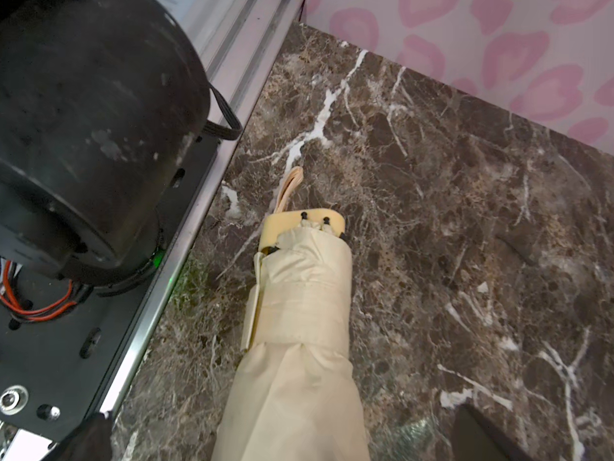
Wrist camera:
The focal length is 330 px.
Question: depth from camera for the surface at (x=169, y=29)
Answer: 9.8 centimeters

Question: Along the viewing direction, how far away is the surface at (x=494, y=460)?
Answer: 8.1 centimeters

Question: distance from camera to the surface at (x=530, y=174)?
Answer: 34.2 centimeters

Question: In terms of distance from the camera, does the surface at (x=325, y=343) exceed the surface at (x=188, y=130)?
Answer: yes

Question: Distance, the surface at (x=530, y=174) to the surface at (x=494, y=460)?
Answer: 32.2 centimeters

